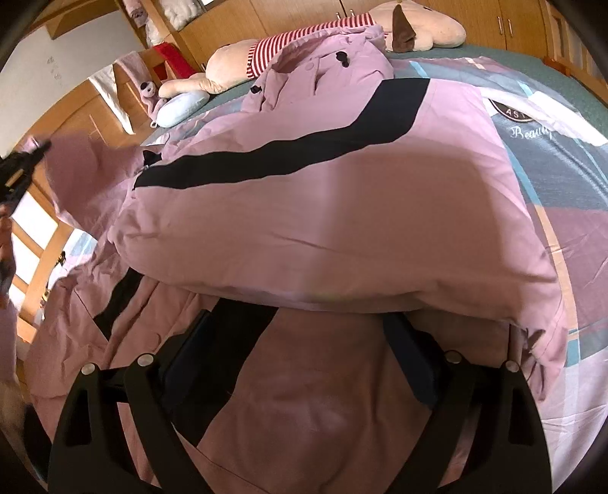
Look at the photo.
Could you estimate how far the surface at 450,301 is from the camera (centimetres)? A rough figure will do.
8 cm
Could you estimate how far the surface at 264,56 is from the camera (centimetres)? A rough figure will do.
65 cm
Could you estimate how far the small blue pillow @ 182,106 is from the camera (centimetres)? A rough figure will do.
69 cm
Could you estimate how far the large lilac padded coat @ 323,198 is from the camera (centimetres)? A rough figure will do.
12 cm
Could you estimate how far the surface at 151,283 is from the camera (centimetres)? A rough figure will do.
18 cm
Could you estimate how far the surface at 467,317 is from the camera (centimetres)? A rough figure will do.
8 cm
